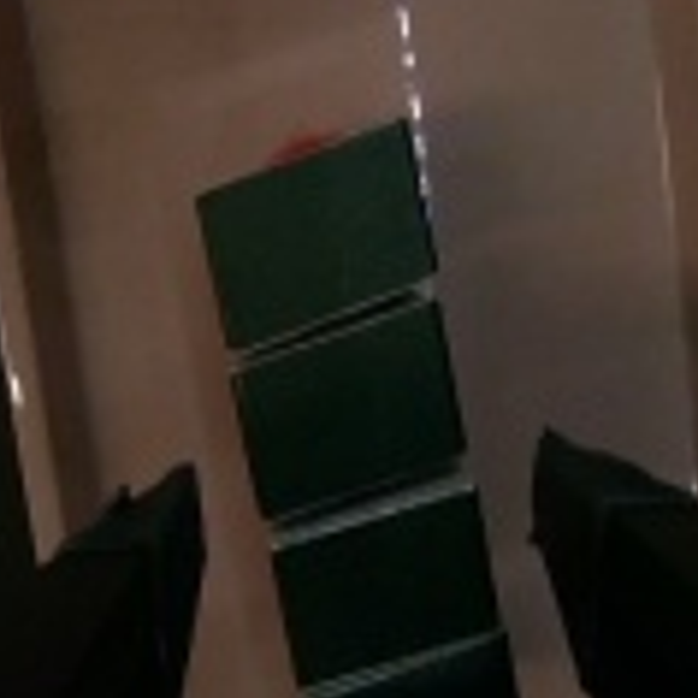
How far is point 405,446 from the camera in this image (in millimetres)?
134

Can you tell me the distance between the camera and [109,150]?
0.19 metres

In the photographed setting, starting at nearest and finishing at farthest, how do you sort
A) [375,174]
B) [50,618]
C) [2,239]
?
[50,618]
[375,174]
[2,239]

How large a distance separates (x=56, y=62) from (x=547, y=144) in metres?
0.10

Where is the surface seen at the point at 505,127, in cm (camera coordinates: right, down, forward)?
(3.3, -3.5, 19.9)

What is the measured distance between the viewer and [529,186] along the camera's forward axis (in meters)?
0.20

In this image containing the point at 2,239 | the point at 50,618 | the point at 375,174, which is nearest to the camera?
the point at 50,618

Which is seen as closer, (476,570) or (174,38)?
(476,570)

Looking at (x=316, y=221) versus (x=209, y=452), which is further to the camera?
(x=209, y=452)

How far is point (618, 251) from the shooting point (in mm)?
204

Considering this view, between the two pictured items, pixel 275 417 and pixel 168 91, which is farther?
pixel 168 91

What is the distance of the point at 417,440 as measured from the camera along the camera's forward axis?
0.439 feet

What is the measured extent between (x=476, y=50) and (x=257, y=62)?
46 mm

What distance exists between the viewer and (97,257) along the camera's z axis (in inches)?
7.55

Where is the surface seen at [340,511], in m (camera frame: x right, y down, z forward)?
(-0.001, 0.018, 0.134)

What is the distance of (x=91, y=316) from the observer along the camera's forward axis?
0.632 ft

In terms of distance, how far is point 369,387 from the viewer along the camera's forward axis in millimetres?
133

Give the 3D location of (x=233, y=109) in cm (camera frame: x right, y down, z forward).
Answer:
(-2.4, -3.7, 19.2)

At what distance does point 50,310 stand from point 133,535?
85 mm

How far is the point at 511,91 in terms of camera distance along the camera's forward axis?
0.20 m

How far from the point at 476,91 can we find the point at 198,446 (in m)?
0.08

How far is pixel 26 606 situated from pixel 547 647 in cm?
14.2

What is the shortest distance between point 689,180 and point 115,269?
0.12m
